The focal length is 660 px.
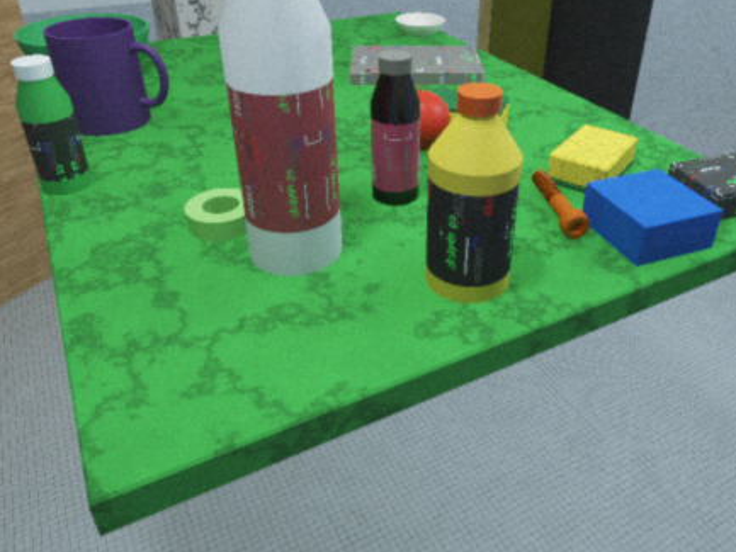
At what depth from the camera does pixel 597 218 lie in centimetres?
56.0

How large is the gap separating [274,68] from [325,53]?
0.040 meters

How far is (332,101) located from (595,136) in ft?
1.052

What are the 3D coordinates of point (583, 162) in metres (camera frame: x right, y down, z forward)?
(0.207, -0.109, 0.609)

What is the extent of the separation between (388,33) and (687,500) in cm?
105.7

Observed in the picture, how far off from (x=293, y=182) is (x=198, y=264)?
0.120m

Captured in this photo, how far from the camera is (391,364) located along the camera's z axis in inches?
17.45

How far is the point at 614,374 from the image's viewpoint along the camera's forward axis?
1557 mm

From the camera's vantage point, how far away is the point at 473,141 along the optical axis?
42.8 centimetres

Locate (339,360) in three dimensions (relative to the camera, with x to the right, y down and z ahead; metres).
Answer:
(-0.019, 0.056, 0.448)

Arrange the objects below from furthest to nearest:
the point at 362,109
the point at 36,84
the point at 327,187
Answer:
the point at 362,109
the point at 36,84
the point at 327,187

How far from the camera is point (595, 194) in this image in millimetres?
554

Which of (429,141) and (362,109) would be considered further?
(362,109)

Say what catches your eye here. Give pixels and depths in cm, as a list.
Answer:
- box [733, 184]: 57.4 cm
- bottle [279, 78]: 43.3 cm

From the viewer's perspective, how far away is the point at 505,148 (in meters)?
0.434

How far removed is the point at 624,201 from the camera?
0.534 meters

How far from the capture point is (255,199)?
1.623ft

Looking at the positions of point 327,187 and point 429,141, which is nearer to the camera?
point 327,187
